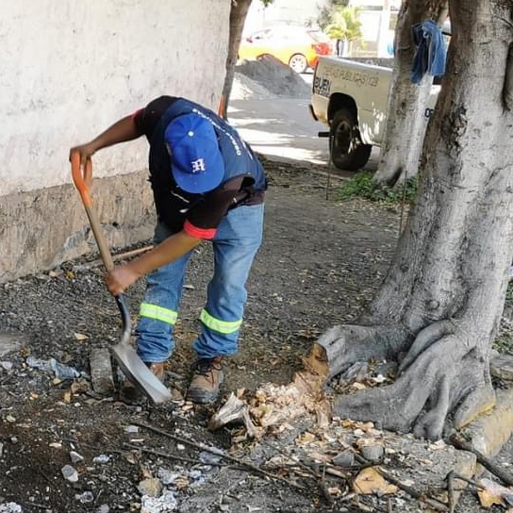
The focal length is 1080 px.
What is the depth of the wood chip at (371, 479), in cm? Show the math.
Edge pixels: (350, 485), (397, 486)
Physical size ≈ 19.2 cm
Size in the image = √((397 − 350)² + (486 − 485)²) = 47 px
Distance from the camera = focal length × physical size ÷ size in the image = 1080 × 19.2 ÷ 47 = 441.2 cm
